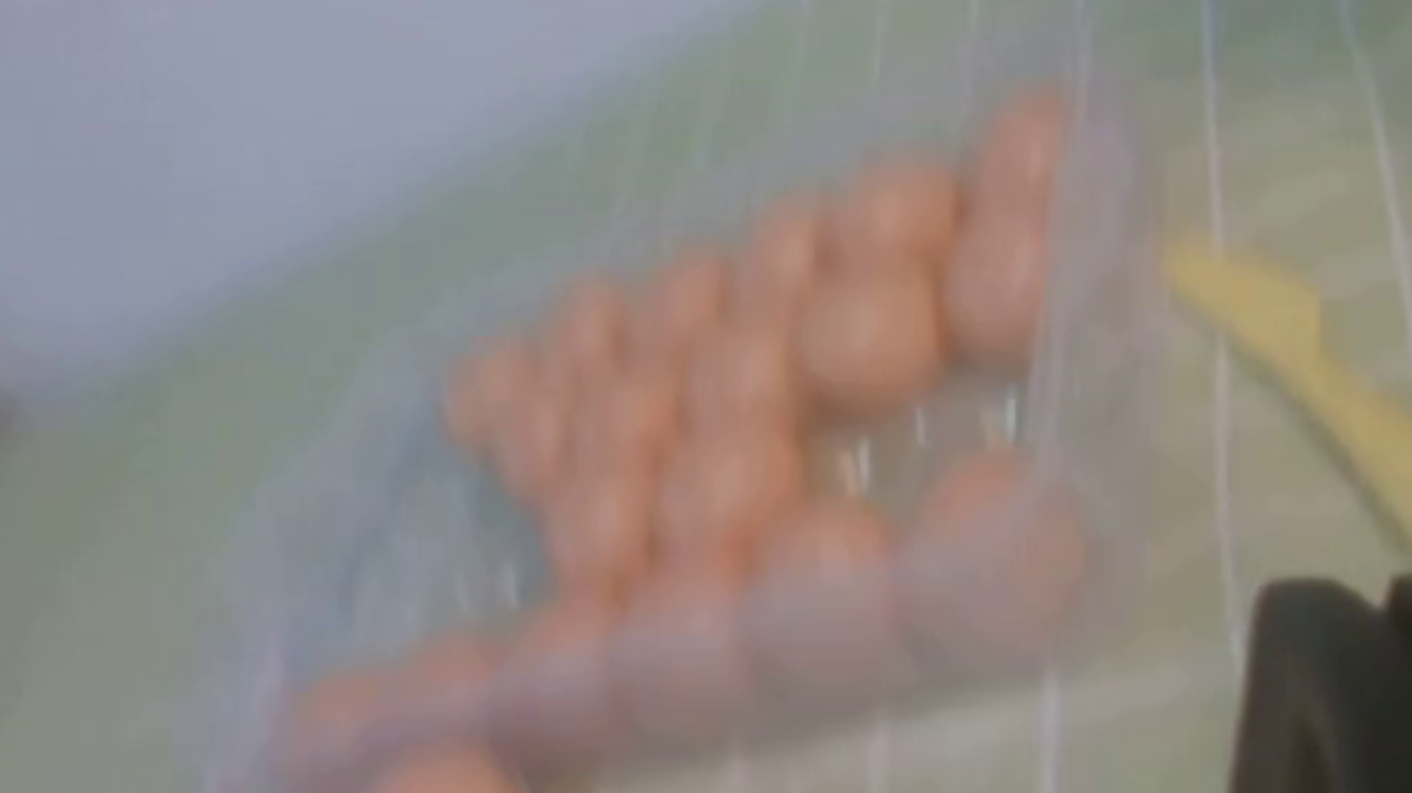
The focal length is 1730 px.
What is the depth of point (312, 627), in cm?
67.3
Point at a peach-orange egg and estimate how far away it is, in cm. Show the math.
Position in the image: (999, 260)
Opposite edges: (987, 364), (1001, 212)
Size in the image = √((1001 − 987)² + (364 − 212)²) = 153 px
Physical size ≈ 4.2 cm
Depth = focal length × physical size ÷ size in the image = 1730 × 4.2 ÷ 153 = 47.5 cm
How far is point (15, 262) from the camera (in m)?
1.011
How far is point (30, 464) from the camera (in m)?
1.098
